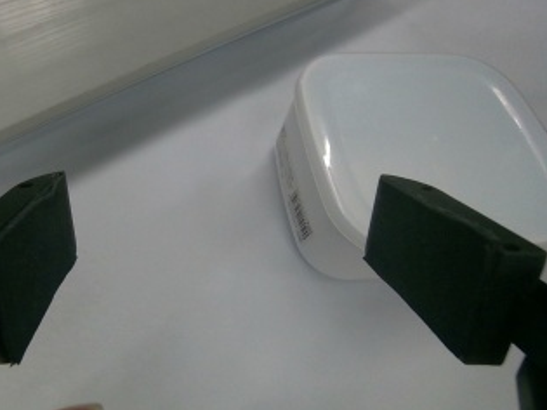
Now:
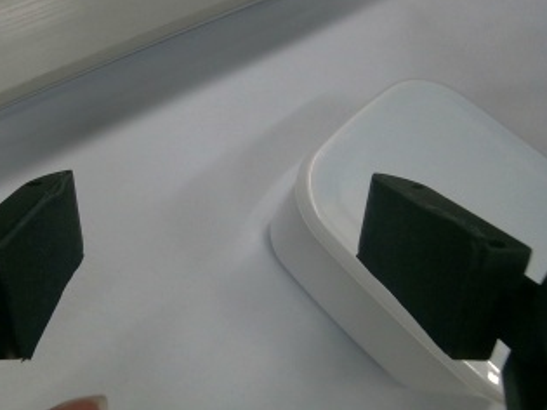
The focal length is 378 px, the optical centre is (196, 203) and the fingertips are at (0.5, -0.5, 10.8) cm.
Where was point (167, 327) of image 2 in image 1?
[180, 336]
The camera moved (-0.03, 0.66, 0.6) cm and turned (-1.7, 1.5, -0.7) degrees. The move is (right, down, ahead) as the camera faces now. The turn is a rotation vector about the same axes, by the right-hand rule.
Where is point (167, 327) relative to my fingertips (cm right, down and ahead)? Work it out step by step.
In image 1: (180, 336)
Lens distortion: small
Corrected for the turn = (180, 336) rotated by (1.7, -1.5, 0.7) degrees = (169, 323)
Shift in y = 323 − 327 = -4 px, too small to triangulate
Depth by eye ≈ 18.1 cm
Right of the camera = (x − centre x) × depth / focal length = (167 − 196) × 18.1 / 378 = -1.4 cm
Down from the camera = (y − centre y) × depth / focal length = (327 − 203) × 18.1 / 378 = 5.9 cm
Offset = (right, down, depth) − fingertips = (-1.4, 5.9, 18.1) − (0.5, -0.5, 10.8) = (-1.9, 6.4, 7.3) cm
Is that point where the fingertips would close? no
